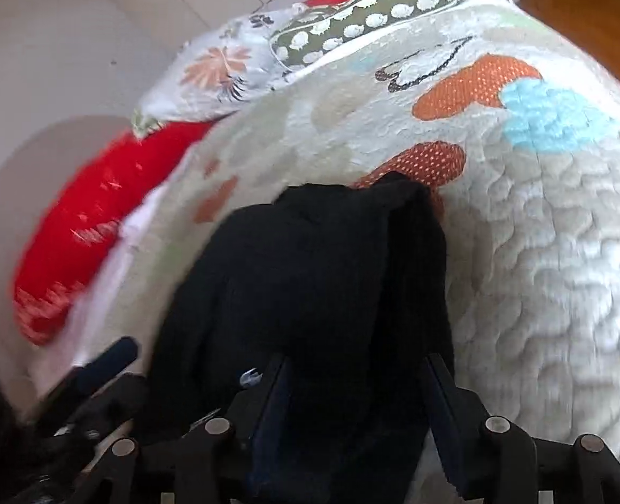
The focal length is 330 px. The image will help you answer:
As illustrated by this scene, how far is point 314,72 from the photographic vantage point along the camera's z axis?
1.815ft

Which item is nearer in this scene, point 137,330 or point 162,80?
point 137,330

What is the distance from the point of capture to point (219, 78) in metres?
0.671

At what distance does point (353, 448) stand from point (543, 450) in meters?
0.081

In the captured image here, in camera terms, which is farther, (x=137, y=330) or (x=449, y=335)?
(x=137, y=330)

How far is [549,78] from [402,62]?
202 millimetres

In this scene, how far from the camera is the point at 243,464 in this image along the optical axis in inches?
2.58

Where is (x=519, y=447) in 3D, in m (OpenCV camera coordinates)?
(0.048, 0.045, 0.055)

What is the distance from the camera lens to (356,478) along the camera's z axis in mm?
113

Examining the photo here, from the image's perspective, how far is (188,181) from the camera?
587 mm

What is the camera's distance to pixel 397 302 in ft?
0.451

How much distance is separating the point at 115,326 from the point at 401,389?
496 mm

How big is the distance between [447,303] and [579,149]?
13.3 centimetres

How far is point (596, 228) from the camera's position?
118 millimetres

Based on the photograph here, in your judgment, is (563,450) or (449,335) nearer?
(563,450)

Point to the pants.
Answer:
[315, 327]

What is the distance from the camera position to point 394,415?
0.394 ft

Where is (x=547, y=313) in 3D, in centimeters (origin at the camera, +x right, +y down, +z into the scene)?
(10.3, 2.6, 11.6)
